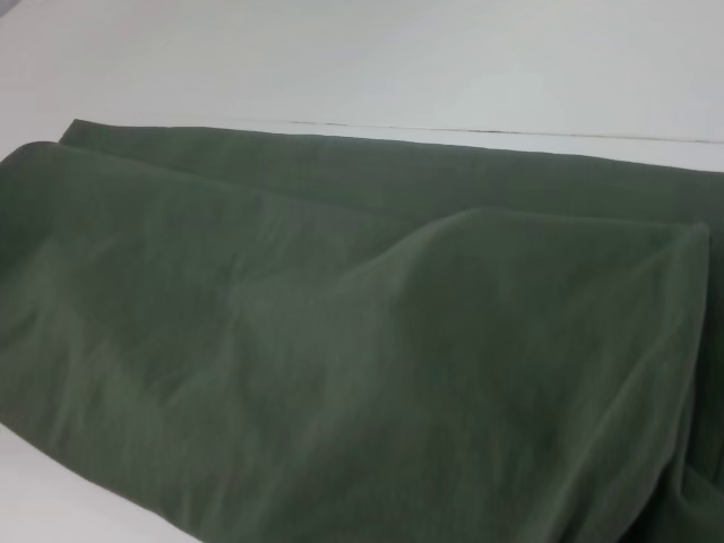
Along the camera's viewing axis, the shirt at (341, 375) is 322 mm out.
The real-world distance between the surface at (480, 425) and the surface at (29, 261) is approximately 350 mm.
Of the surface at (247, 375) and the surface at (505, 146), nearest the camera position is the surface at (247, 375).
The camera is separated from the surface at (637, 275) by 310 mm.
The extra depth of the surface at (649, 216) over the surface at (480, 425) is 44 mm.
